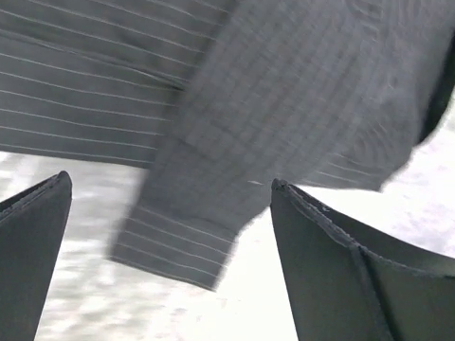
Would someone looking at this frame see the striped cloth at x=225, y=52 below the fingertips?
no

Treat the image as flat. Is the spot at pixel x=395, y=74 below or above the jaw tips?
above

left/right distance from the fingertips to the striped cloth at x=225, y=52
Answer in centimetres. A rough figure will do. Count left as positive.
-4

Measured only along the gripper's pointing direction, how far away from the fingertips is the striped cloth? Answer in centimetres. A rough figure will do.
16

